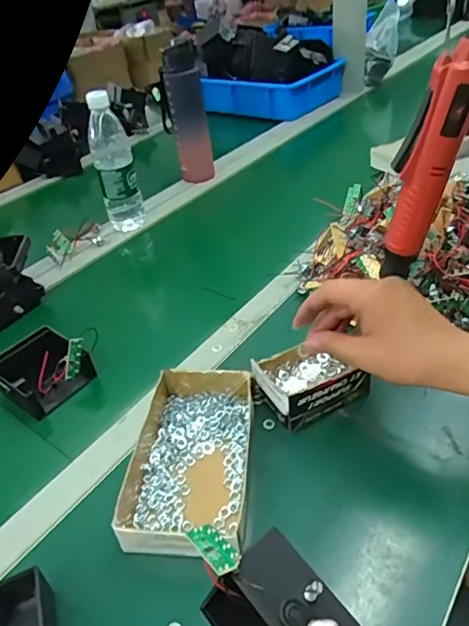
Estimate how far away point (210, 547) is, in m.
0.278
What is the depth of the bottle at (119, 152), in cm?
83.0
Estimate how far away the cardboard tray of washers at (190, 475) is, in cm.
46.1
